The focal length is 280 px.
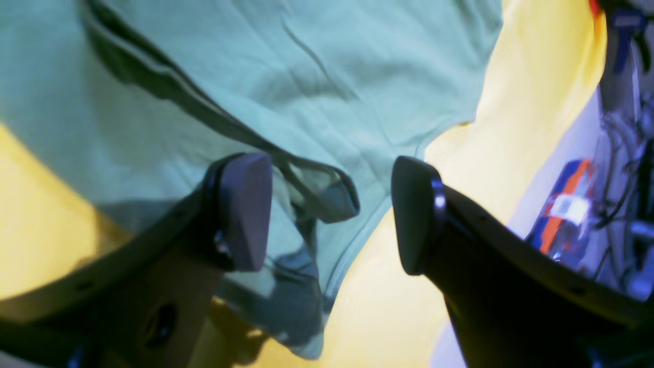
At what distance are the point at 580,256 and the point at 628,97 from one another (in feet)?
1.066

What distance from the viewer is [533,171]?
1.221 feet

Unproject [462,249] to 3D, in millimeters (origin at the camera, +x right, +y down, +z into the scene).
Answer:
(35, 17, 72)

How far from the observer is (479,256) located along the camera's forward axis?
6.7cm

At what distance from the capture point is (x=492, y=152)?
1.001ft

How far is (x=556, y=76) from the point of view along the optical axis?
36.3 cm

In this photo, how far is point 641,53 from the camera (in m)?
0.455

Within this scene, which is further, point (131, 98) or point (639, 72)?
point (639, 72)

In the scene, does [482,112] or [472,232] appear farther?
[482,112]

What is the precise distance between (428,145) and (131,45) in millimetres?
208

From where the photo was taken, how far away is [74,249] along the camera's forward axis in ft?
0.384

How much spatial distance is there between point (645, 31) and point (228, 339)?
0.698 m

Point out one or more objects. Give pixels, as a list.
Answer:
- shirt (256, 77)

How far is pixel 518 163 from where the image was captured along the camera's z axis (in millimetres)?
344

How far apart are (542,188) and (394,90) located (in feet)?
1.077

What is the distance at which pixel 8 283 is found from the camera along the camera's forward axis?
107 mm

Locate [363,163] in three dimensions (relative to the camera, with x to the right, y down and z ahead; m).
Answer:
(0.024, -0.015, 0.196)

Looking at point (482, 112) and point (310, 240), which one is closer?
point (310, 240)
